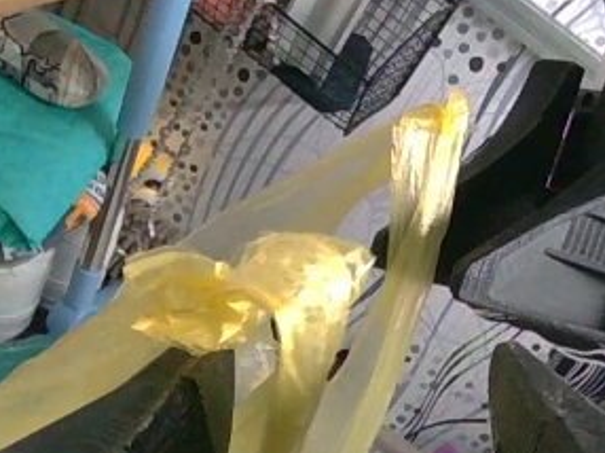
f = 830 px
Q: Please tell me the depth of the spot at (500, 187) as seen from the camera. (Unit: centimetres) Tell me briefly.
A: 25.6 cm or so.
Q: How far into the scene is the spot at (37, 310), counting from the camera? (Unit: centimetres) Tell me briefly.
A: About 74.6 cm.
Q: Which object, the spot at (218, 22) or the spot at (405, 87), has more distance to the camera? Tell me briefly.
A: The spot at (405, 87) is farther.
Q: Find the depth of the spot at (41, 130). (Unit: centimetres) Tell me briefly.
A: Looks like 58.7 cm.
Q: Between the spot at (548, 363) and the spot at (597, 168), which is further from where the shot was taken? Tell me briefly.
A: The spot at (548, 363) is deeper.
Q: Could you work out the distance between the spot at (218, 22) and the spot at (597, 168)? (Unit: centimetres) Tell me briefly.
A: About 56.3 cm apart.
Q: Could you tell me how far apart the spot at (405, 87) and the spot at (500, 187) really are? (Unit: centimetres) Tell me briefly.
A: They're about 62.9 cm apart.
